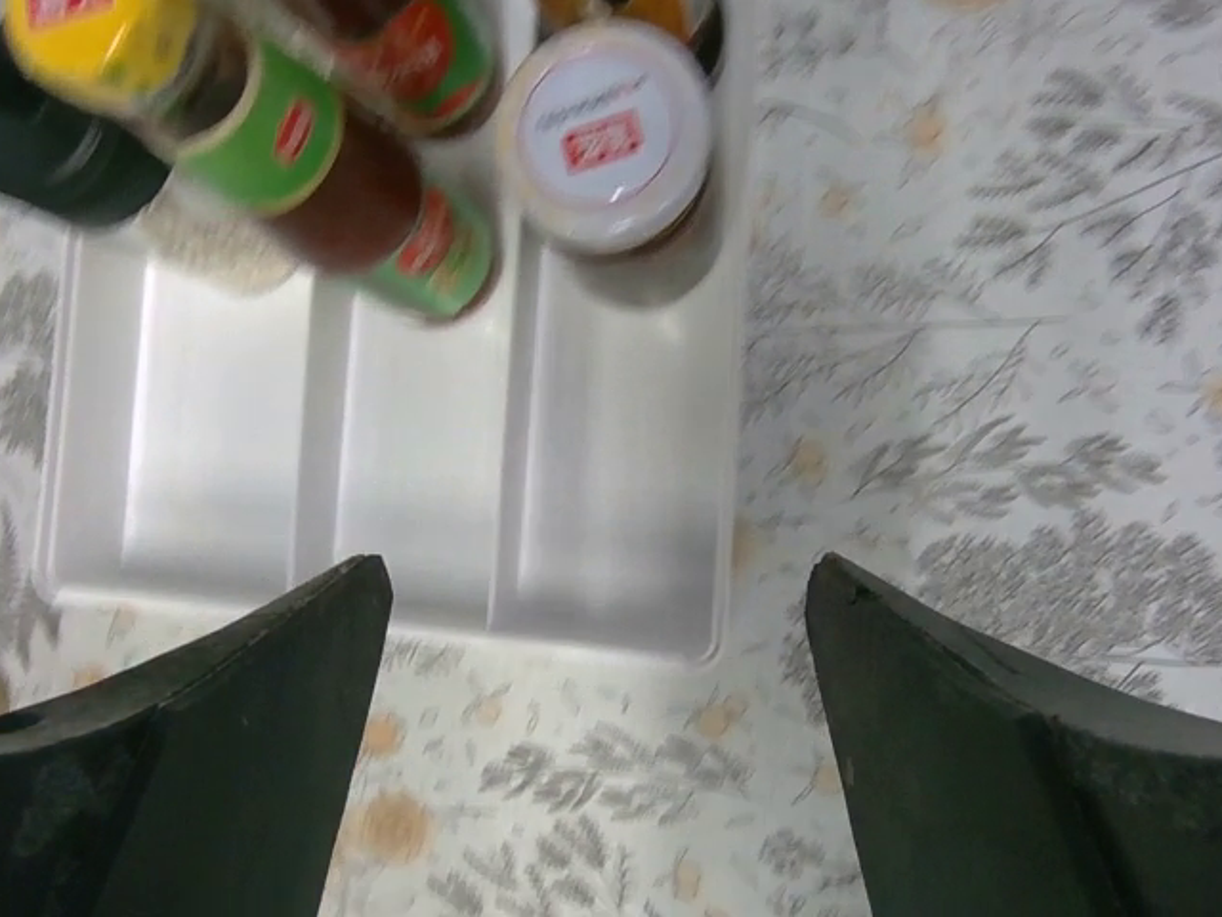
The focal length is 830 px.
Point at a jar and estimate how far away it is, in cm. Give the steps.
Position in the image: (604, 138)
Edges: (501, 171), (710, 155)
Size in pixels = sqrt((710 - 501)^2 + (171 - 155)^2) = 210 px
True size: about 5.9 cm
Depth = focal length * true size / size in pixels = 830 * 5.9 / 210 = 23.3 cm
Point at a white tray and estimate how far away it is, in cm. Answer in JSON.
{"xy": [289, 430], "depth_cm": 34.8}
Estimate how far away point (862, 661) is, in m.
0.117
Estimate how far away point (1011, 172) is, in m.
0.302
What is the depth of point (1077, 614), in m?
0.293
